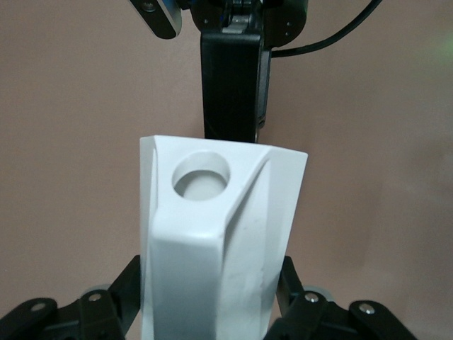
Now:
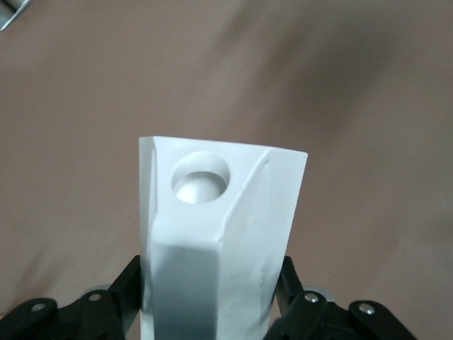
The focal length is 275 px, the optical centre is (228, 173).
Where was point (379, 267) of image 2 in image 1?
[372, 218]
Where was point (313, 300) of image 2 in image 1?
on the gripper
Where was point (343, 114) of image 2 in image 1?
[277, 83]
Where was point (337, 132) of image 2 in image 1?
[279, 103]
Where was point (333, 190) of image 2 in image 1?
hidden
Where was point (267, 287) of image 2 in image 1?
moved
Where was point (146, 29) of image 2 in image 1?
[50, 80]
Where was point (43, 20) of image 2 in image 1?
out of view
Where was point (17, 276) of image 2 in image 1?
out of view
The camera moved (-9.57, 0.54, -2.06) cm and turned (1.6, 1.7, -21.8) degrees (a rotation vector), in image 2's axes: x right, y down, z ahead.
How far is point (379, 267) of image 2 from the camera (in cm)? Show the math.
In image 1: (372, 218)
Lens distortion: small
Corrected for the turn = (372, 218) rotated by (-1.6, -1.7, 21.8) degrees = (335, 274)
Shift in x = 335 - 379 = -44 px
Pixels from centre = 335 - 228 = 107 px
Depth = (focal length * move right - pixels from centre * move ahead) / shift = (275 * (-9.57) - 107 * (-2.06)) / (-44) = (-2631.75 - (-220.42)) / (-44) = -2411.33 / (-44) = 54.8 cm
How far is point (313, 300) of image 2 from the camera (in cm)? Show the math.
In image 1: it moves with the camera, so can't triangulate
Estimated depth ~ 10.8 cm
